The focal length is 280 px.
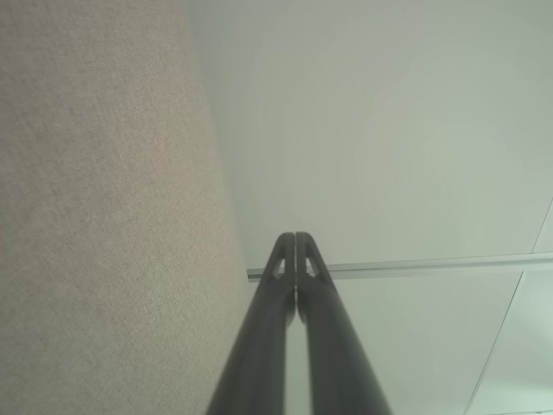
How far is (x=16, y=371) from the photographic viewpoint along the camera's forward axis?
13.1 cm

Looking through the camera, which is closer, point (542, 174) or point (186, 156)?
point (186, 156)

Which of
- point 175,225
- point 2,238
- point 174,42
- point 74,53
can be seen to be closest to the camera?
point 2,238

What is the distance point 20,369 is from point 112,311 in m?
0.056

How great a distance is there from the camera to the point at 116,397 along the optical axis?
184 mm

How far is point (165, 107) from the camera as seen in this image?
0.277 metres

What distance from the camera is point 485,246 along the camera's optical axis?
2.022 feet

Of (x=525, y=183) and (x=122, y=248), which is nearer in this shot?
(x=122, y=248)

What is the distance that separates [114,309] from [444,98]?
2.009 ft

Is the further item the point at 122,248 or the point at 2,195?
the point at 122,248

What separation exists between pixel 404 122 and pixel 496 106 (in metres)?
0.174

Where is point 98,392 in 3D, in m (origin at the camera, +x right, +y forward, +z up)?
(-0.108, 0.171, -0.113)

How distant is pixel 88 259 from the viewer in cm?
17.1

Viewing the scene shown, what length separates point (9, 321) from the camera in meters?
0.130

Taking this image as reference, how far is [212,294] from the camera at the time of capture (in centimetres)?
34.4

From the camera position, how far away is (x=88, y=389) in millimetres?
165

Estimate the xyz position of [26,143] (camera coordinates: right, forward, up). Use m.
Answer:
(-0.120, 0.142, 0.031)

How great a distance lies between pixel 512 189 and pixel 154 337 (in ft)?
2.312

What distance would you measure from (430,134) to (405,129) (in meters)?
0.050

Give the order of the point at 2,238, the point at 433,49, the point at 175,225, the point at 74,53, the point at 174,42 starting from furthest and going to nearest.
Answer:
the point at 433,49, the point at 174,42, the point at 175,225, the point at 74,53, the point at 2,238

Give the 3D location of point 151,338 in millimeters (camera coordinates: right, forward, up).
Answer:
(-95, 218, -100)

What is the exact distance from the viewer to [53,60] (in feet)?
0.520

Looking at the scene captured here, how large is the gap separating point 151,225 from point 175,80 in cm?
16.8
